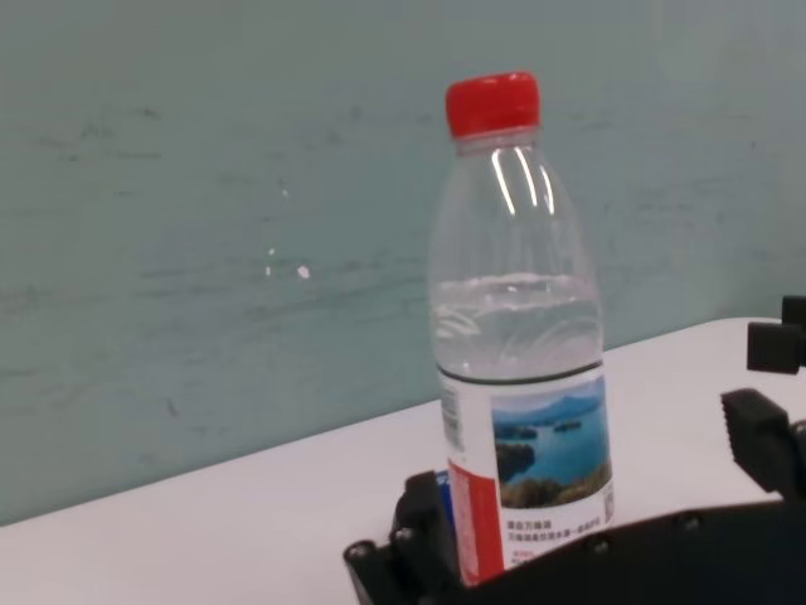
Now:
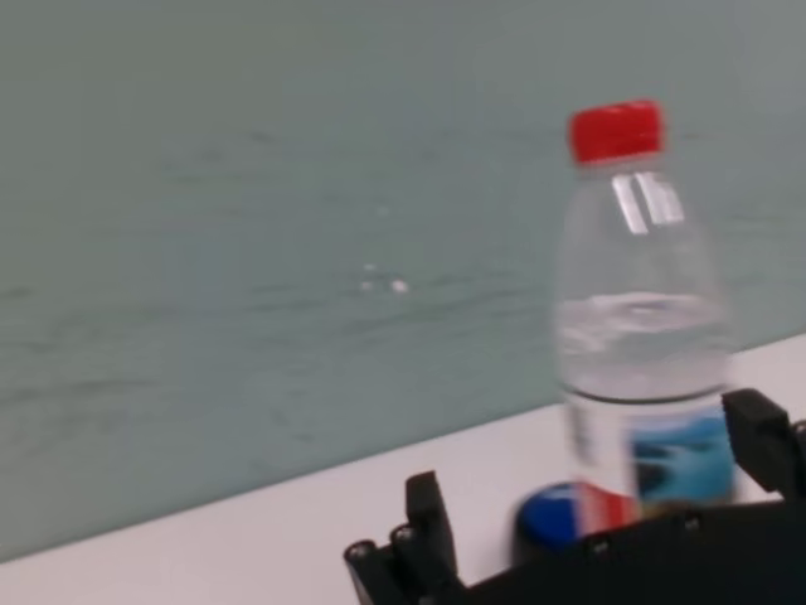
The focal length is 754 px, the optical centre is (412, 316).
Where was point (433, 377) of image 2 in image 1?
[337, 367]
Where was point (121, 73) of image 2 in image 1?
out of view
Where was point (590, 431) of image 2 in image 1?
[462, 414]
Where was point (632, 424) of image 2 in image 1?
[502, 405]
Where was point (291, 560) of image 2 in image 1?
[170, 554]
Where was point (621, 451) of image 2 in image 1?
[489, 434]
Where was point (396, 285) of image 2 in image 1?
[299, 271]
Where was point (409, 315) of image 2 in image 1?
[312, 303]
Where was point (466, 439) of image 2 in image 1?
[369, 430]
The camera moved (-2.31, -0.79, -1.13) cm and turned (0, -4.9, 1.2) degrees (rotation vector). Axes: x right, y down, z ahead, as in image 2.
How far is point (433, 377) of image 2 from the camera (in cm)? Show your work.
In image 1: (337, 367)
Lens distortion: small
With the camera's turn undone = (337, 367) rotated by (0, 4.9, -1.2) degrees = (403, 368)
Shift in x = 403 - 433 = -30 px
Pixels from centre = 403 - 412 = -9 px
Depth = (focal length * move right - pixels from centre * move ahead) / shift = (754 * (-2.31) - (-9) * (-1.13)) / (-30) = (-1741.74 - 10.17) / (-30) = -1751.91 / (-30) = 58.4 cm
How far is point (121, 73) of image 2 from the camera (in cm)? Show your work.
In image 1: out of view, so can't triangulate
Estimated depth: about 45.9 cm
